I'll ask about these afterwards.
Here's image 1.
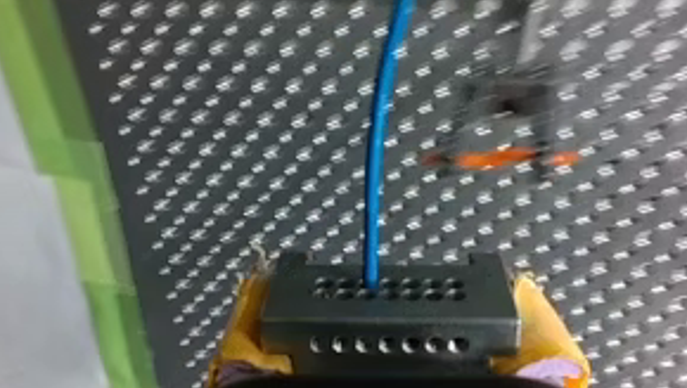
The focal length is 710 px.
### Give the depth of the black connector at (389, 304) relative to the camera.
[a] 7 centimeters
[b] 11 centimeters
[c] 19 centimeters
[b] 11 centimeters

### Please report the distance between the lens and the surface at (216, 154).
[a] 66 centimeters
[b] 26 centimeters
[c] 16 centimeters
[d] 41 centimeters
[d] 41 centimeters

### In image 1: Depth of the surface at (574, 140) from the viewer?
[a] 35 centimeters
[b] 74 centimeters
[a] 35 centimeters

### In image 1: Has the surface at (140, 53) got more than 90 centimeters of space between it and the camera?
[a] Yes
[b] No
[b] No

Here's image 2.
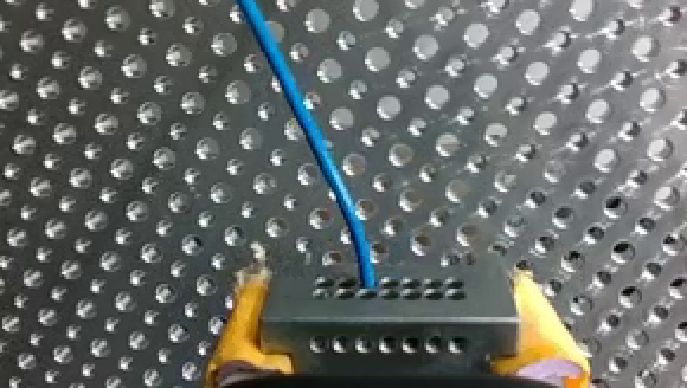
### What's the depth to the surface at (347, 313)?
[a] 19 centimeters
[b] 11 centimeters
[b] 11 centimeters

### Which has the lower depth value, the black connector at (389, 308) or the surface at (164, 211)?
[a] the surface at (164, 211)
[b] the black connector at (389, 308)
[b] the black connector at (389, 308)

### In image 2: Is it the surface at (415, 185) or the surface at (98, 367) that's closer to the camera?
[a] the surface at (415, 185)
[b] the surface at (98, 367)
[a] the surface at (415, 185)

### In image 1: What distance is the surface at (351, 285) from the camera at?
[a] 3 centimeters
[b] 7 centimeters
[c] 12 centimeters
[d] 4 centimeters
[c] 12 centimeters

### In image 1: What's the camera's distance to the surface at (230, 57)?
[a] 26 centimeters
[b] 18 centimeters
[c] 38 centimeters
[c] 38 centimeters

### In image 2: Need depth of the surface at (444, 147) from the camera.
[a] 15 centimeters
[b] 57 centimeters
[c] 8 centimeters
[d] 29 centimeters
[d] 29 centimeters

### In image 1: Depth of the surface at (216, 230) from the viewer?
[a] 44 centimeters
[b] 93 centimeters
[a] 44 centimeters

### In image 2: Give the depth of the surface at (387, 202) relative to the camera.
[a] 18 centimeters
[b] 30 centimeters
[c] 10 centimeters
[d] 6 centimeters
[b] 30 centimeters

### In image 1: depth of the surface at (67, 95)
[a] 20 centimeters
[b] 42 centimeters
[b] 42 centimeters

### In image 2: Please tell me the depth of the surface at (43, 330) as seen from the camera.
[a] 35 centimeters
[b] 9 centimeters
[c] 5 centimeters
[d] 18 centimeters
[a] 35 centimeters

